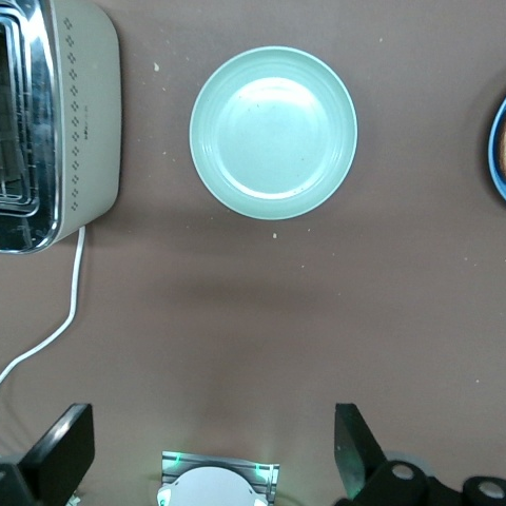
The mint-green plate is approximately 19.8 centimetres in width.
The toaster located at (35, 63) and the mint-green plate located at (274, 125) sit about 26.8 centimetres from each other.
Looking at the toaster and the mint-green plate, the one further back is the mint-green plate.
